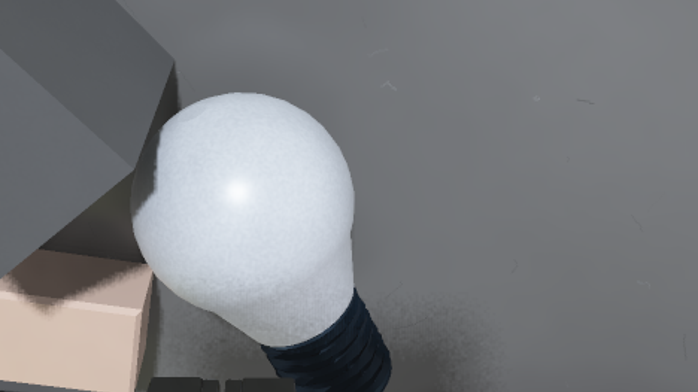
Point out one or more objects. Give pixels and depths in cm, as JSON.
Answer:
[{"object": "bulb", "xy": [264, 242], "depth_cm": 13.5}]

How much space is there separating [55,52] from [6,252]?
3.6 centimetres

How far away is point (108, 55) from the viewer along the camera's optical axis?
5.38 inches

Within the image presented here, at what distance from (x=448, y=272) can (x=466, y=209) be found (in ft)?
0.063

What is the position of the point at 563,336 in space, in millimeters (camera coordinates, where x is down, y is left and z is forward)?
(38, -58, 211)

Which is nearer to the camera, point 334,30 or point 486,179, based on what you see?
point 334,30

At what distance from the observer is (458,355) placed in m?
0.212

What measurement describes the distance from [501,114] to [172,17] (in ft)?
0.250

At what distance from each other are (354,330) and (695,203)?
91mm

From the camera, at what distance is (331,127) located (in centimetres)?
17.3

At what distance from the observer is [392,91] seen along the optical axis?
6.67 inches

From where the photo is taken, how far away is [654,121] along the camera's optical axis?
17.8 cm

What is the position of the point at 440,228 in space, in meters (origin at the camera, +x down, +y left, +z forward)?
(0.008, -0.023, 0.190)

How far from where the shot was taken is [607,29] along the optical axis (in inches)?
6.50

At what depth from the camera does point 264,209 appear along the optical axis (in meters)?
0.134

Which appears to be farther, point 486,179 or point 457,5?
point 486,179

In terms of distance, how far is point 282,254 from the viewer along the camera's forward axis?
0.137 metres
